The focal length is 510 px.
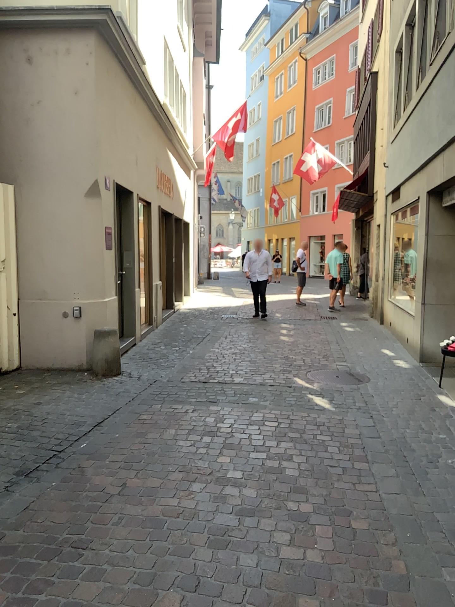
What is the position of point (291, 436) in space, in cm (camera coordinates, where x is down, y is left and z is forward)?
(104, -49, 395)

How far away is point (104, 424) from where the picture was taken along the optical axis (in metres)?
4.17

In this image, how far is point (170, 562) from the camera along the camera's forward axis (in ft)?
7.56

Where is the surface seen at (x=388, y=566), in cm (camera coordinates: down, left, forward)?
(121, -73, 233)

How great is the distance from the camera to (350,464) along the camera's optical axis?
3441 millimetres

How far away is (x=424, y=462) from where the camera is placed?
3.51 m

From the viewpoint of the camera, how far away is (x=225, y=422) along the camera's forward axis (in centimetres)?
427

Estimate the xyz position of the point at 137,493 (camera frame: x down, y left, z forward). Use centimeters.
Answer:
(112, 53, 297)

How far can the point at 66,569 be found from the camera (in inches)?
88.8

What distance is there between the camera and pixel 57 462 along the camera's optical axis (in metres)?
3.43

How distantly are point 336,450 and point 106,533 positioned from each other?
180 centimetres

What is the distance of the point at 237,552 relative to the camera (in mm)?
2387

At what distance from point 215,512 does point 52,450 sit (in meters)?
1.48

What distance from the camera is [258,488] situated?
3049mm

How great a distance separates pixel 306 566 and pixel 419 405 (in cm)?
287
